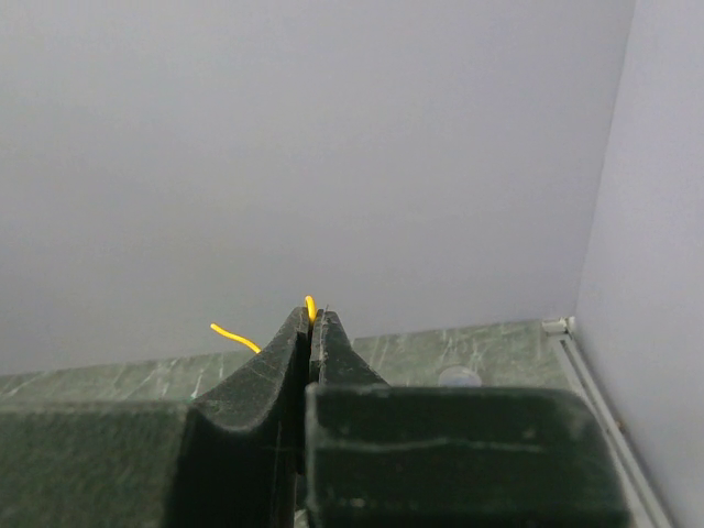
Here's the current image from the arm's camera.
Input: What's the depth to the surface at column 270, row 80 (mm)?
Output: 591 mm
Input: Of the surface at column 81, row 372 and the surface at column 186, row 156, is the latter farther from the camera?
Output: Nope
Input: Tell me how far into the scene the surface at column 78, row 172 sits, measured from the camera. (in mm)
Output: 660 mm
Input: i need the depth for the surface at column 416, row 198
(in mm)
Output: 696 mm
Input: Estimate how far the surface at column 416, row 198 lies from the surface at column 433, row 264 in the physical scene. (in mm)
Output: 125 mm
